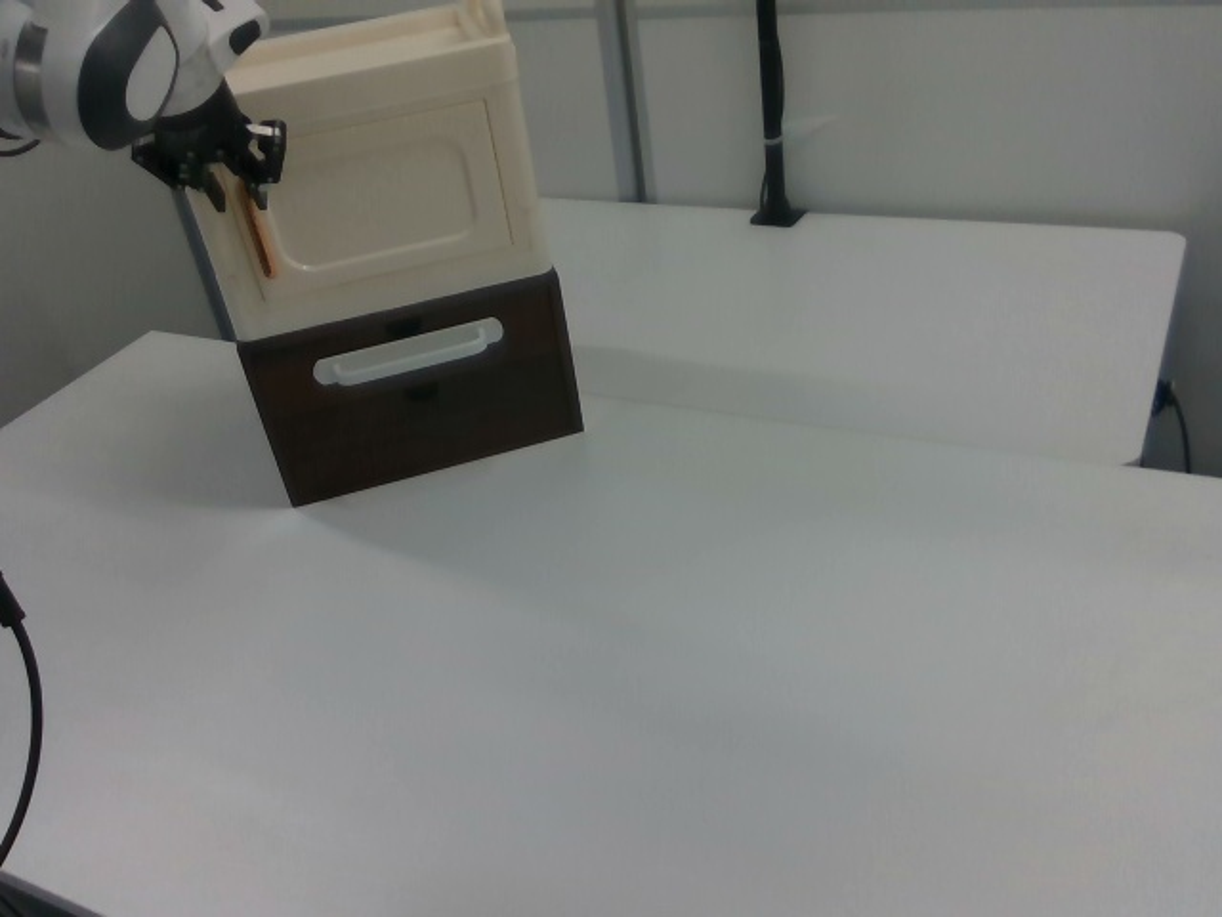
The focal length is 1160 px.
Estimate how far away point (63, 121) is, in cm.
80.0
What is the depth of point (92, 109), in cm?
79.5
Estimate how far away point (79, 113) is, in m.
0.794
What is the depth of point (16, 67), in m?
0.786
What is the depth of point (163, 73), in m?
0.838
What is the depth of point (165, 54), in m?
0.836
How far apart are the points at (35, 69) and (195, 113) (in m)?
0.177
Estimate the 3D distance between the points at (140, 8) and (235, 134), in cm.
20.2
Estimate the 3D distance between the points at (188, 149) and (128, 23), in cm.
18.8
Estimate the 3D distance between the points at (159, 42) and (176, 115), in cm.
13.3
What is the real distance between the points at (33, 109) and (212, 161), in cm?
25.2
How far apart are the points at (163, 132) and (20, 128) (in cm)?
16.4
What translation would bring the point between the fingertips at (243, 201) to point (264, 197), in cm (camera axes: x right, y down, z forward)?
2.5, 0.0, -1.5
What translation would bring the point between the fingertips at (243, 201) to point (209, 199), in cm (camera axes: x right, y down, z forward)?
-2.7, 0.2, -1.9
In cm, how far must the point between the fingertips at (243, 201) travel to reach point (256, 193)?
3.5
